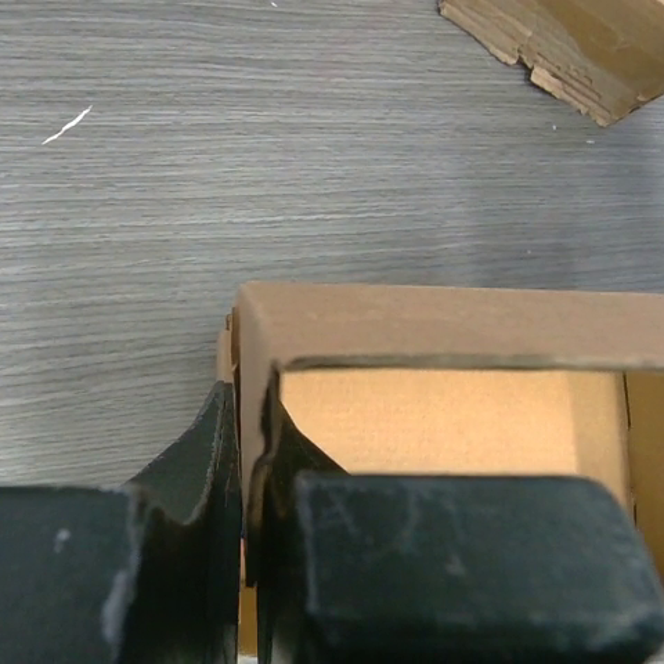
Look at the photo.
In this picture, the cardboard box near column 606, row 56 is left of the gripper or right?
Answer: Right.
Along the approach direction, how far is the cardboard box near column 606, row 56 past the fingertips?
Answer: 17.6 cm.
